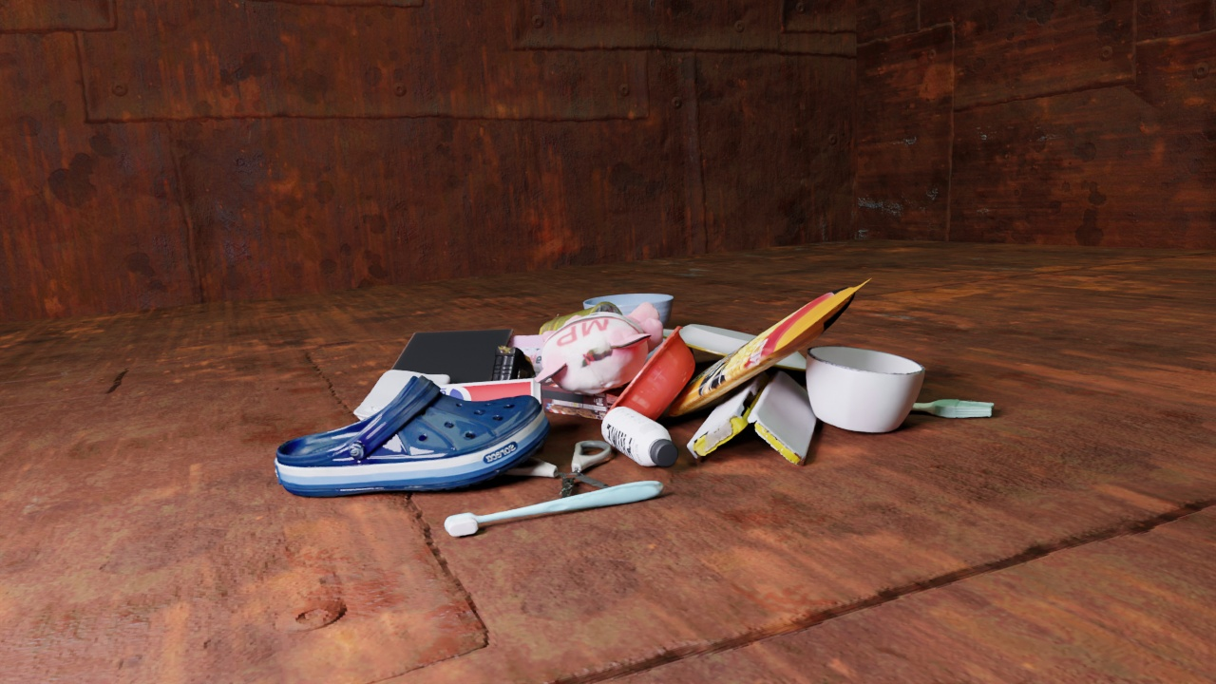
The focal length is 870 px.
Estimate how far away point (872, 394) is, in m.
0.847
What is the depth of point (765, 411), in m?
0.834
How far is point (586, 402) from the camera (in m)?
1.017
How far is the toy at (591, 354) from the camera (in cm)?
100.4
